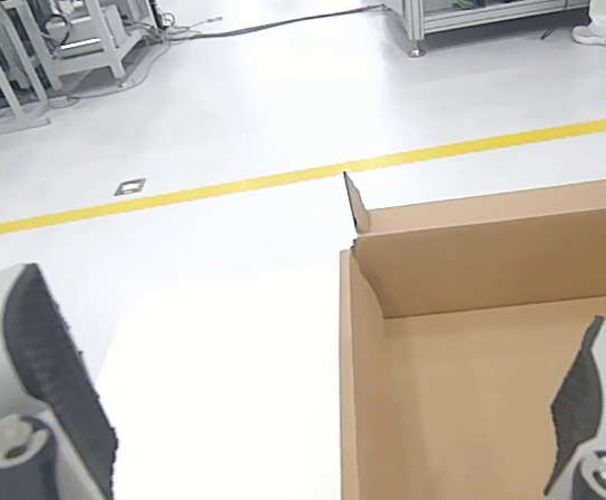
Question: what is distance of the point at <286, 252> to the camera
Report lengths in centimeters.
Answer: 179.4

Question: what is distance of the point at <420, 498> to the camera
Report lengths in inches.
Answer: 10.7

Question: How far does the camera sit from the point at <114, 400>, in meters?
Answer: 0.382

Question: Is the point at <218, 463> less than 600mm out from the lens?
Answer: Yes.

